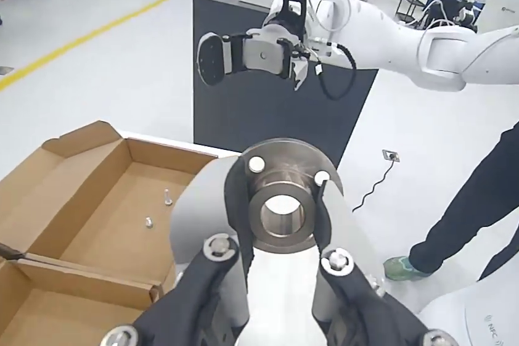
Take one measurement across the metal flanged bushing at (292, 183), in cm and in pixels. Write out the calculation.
Real span ≈ 5.2 cm
Endpoints: (288, 139), (300, 250)
Span in pixels = √((300 − 288)² + (250 − 139)²) = 112 px
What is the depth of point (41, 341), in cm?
40.0
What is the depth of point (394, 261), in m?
1.401
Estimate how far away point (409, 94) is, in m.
3.191
